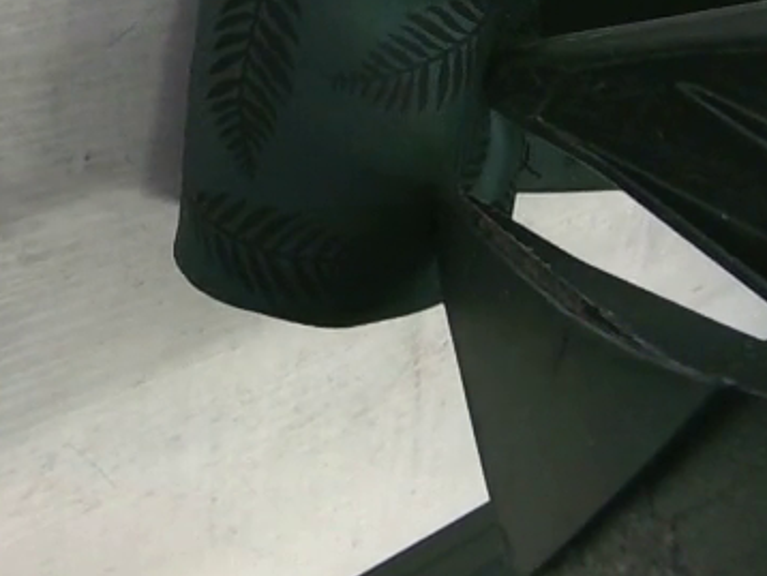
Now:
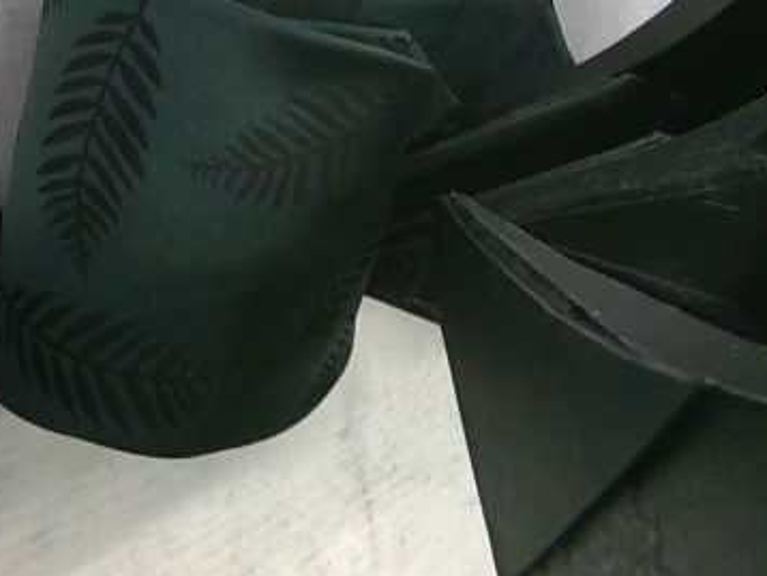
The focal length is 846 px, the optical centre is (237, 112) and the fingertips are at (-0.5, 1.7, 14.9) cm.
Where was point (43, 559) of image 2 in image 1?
[142, 401]
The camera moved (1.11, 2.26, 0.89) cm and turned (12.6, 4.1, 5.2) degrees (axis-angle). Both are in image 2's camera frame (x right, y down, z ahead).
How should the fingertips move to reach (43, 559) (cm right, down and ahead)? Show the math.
Match in image 1: (142, 401)
Lens distortion: small
With the camera's turn undone = (142, 401) rotated by (-12.6, -4.1, -5.2) degrees = (105, 646)
Shift in y = 646 - 559 = 87 px
Pixels from centre = 646 - 112 = 534 px
Depth = (focal length × move down - pixels from centre × move ahead) / shift = (846 × 2.26 - 534 × 0.89) / 87 = (1911.96 - 475.26) / 87 = 1436.7 / 87 = 16.5 cm
Right of the camera = (x - centre x) × depth / focal length = (43 - 237) × 16.5 / 846 = -3.8 cm
Down from the camera = (y - centre y) × depth / focal length = (559 - 112) × 16.5 / 846 = 8.7 cm
From the fingertips = (right, down, depth) - fingertips = (-3.8, 8.7, 16.5) - (-0.5, 1.7, 14.9) = (-3.3, 7.0, 1.6) cm
Between the fingers? no
